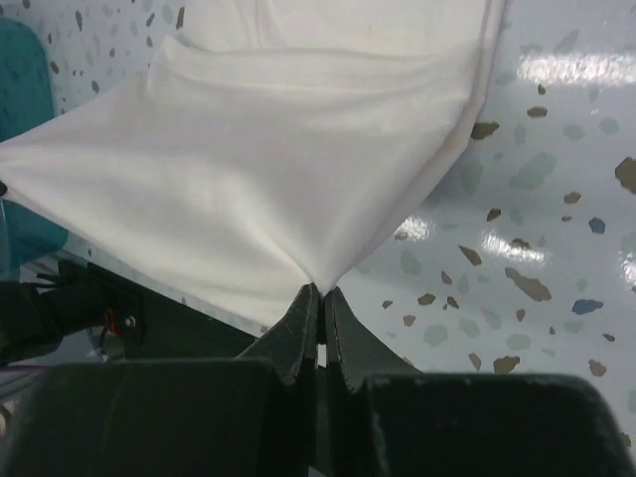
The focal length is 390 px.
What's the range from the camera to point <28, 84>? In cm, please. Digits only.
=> 51.9
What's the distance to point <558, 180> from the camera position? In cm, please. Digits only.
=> 22.6
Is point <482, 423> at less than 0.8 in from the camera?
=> no
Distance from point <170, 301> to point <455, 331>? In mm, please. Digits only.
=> 328
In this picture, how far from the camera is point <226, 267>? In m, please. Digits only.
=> 0.176
